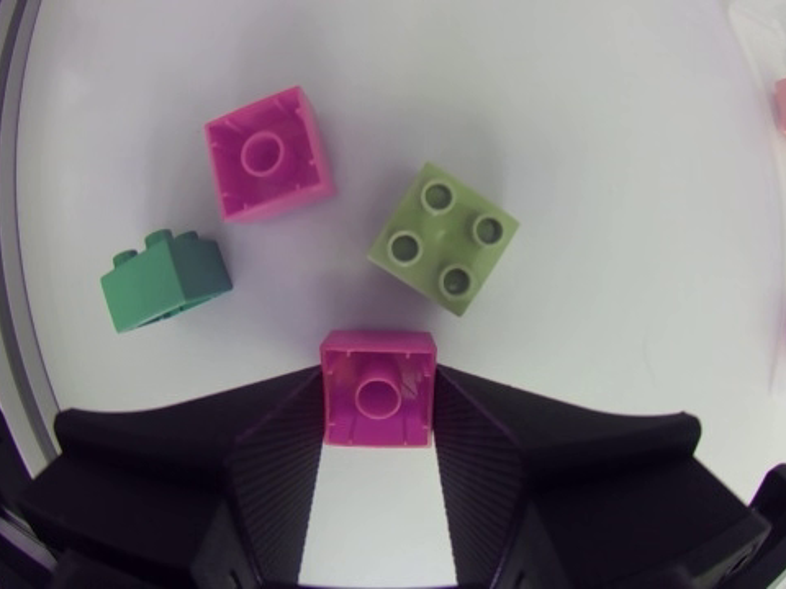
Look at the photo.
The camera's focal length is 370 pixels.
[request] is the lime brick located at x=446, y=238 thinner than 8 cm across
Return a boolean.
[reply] true
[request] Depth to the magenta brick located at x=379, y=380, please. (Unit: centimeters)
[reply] 9.2
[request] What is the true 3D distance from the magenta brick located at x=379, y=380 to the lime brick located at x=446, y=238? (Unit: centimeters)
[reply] 4.1
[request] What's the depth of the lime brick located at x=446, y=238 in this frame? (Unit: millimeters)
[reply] 99
